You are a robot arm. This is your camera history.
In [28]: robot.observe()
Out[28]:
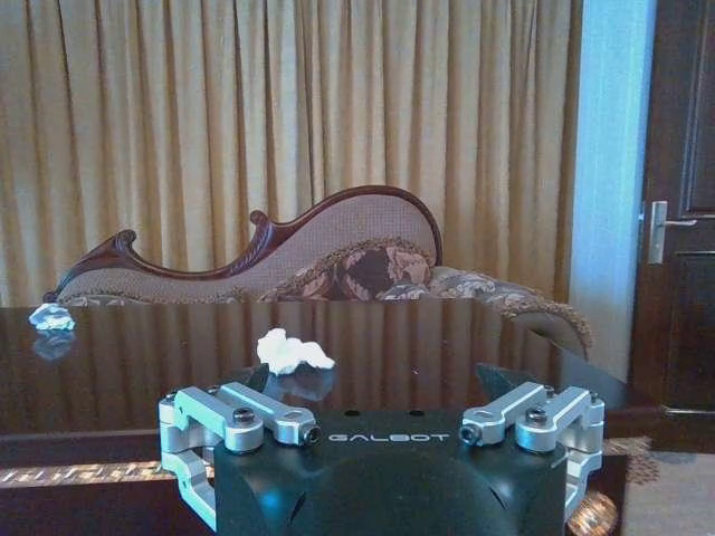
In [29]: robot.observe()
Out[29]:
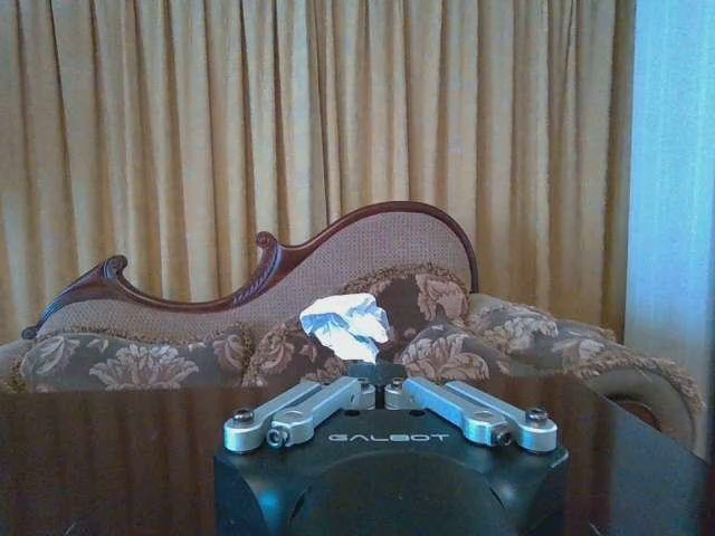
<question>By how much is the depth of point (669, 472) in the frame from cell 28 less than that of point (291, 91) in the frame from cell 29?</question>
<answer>1.5 ft</answer>
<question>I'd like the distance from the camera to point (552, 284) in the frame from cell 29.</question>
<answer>7.3 ft</answer>
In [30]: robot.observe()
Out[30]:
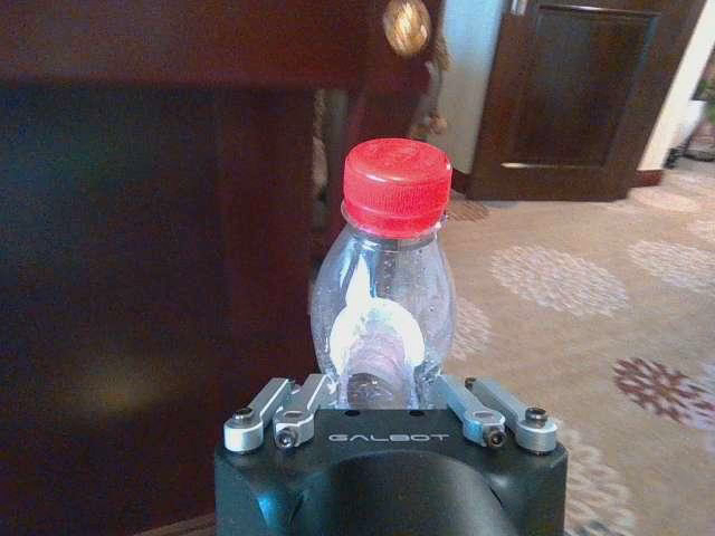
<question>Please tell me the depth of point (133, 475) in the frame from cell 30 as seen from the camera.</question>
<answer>2.3 ft</answer>
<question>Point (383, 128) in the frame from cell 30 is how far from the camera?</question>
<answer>1.5 ft</answer>
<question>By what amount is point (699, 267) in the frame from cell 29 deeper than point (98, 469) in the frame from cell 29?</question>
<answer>3.8 ft</answer>
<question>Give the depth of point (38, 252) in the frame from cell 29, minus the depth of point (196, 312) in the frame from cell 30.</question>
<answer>4.3 ft</answer>
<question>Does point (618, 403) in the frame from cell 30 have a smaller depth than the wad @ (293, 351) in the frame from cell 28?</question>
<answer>nope</answer>
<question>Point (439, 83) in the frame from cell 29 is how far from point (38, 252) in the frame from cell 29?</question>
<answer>7.1 ft</answer>
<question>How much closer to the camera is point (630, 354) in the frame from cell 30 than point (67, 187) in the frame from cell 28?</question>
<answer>3.8 ft</answer>
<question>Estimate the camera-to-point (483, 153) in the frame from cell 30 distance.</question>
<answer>6.4 ft</answer>
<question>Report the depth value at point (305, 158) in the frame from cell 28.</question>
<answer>7.8 ft</answer>
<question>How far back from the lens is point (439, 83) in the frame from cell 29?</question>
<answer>7.1 ft</answer>
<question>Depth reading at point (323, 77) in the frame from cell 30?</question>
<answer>1.3 ft</answer>
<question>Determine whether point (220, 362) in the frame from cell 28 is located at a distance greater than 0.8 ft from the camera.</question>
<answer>yep</answer>
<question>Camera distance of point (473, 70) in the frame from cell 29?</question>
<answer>7.1 ft</answer>
